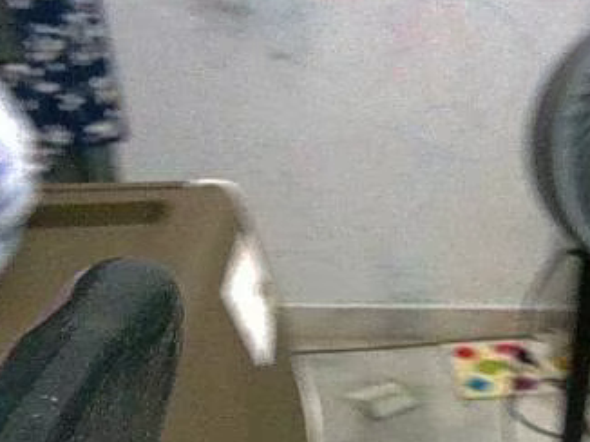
The point at x=232, y=278 vs the point at x=84, y=374, which is nearer the lens? Answer in a sentence. Between the point at x=84, y=374 and the point at x=232, y=278, the nearer to the camera turns out to be the point at x=84, y=374.
The point at x=145, y=194 vs the point at x=228, y=294, which is nearer the lens? Answer in a sentence. Between the point at x=228, y=294 and the point at x=145, y=194, the nearer to the camera turns out to be the point at x=228, y=294.
The point at x=136, y=339 vs the point at x=187, y=229, which is nearer the lens? Answer in a sentence. Between the point at x=187, y=229 and the point at x=136, y=339, the nearer to the camera turns out to be the point at x=136, y=339.
How far does the camera sit from the point at x=131, y=337? Answer in a sentence. In camera coordinates, the point at x=131, y=337 has a depth of 80 mm.
What is the direct line distance between the point at x=84, y=374 and the point at x=145, y=194? Answer in a sentence. In the real scene, the point at x=84, y=374 and the point at x=145, y=194 are separated by 413 mm, point to point.
what is distance between the point at x=131, y=337 and the point at x=187, y=229
Answer in a sentence. The distance of the point at x=131, y=337 from the point at x=187, y=229 is about 339 mm.
